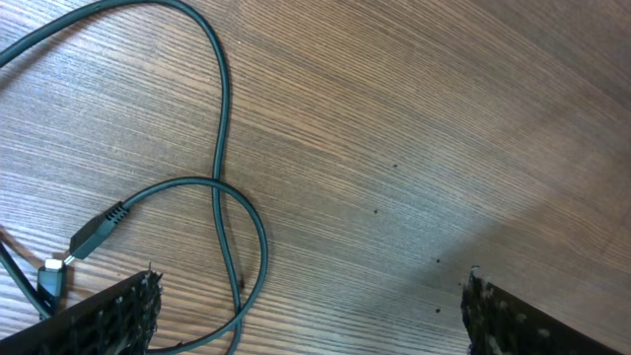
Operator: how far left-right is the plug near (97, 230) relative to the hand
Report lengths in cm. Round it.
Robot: left by 14 centimeters
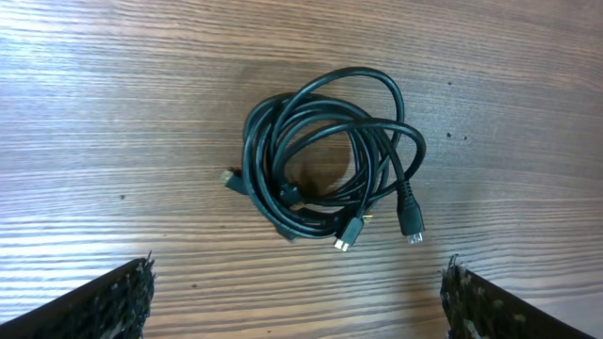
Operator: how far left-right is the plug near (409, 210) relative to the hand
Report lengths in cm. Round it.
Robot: right by 7 centimeters
